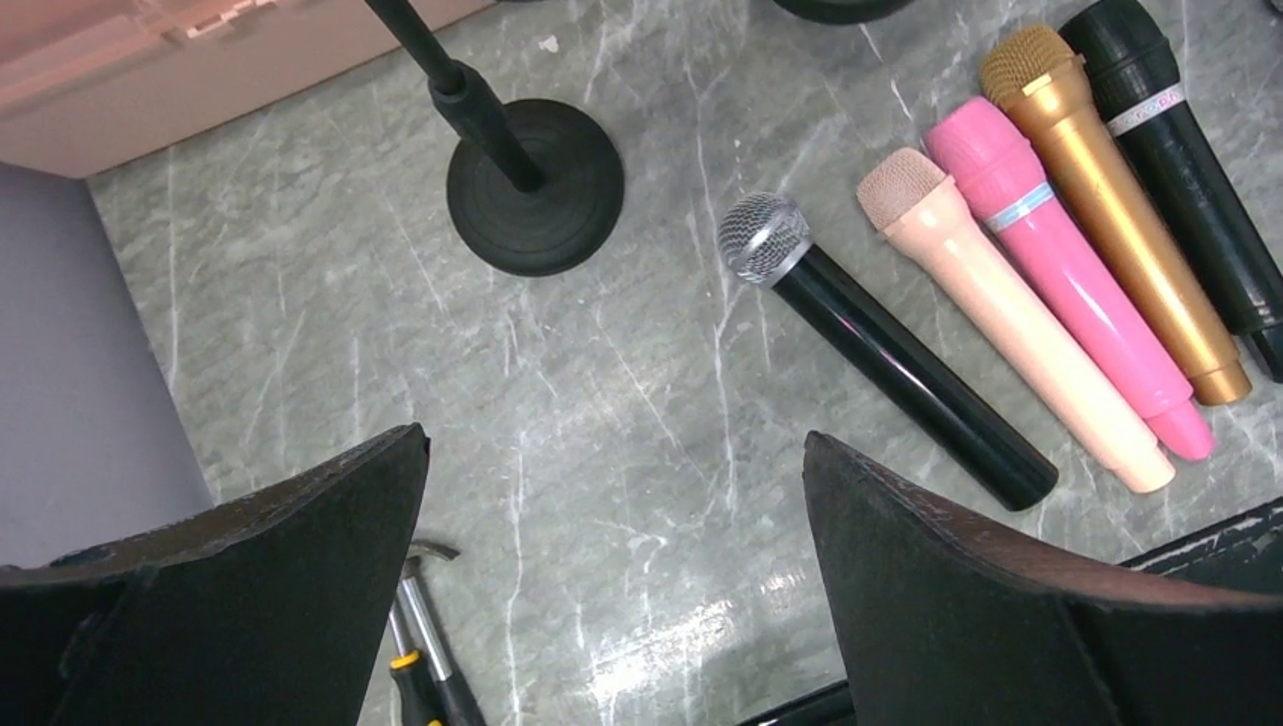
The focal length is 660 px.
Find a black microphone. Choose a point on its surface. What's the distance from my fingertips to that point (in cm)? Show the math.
Where the fingertips would meet: at (613, 444), depth ~ 14.9 cm
Black microphone: at (772, 256), depth ~ 35.5 cm
Ahead = object depth - fingertip depth = 35.5 - 14.9 = 20.6 cm
Right of the fingertips ~ 7.8 cm
Down from the fingertips ~ -7.8 cm
Total distance = sqrt(ahead**2 + right**2 + down**2) = sqrt(20.6**2 + 7.8**2 + (-7.8)**2) = 23.4 cm
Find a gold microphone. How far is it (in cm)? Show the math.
Position in the image: (1031, 68)
Edges: (1008, 39), (1250, 389)
Apparent size = sqrt((1250 - 1008)**2 + (389 - 39)**2) = 426 px
Real size ~ 23.2 cm
Depth = focal length * real size / apparent size = 660 * 23.2 / 426 = 35.9 cm
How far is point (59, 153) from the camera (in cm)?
39.1
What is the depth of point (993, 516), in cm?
38.3
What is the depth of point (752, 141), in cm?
40.3
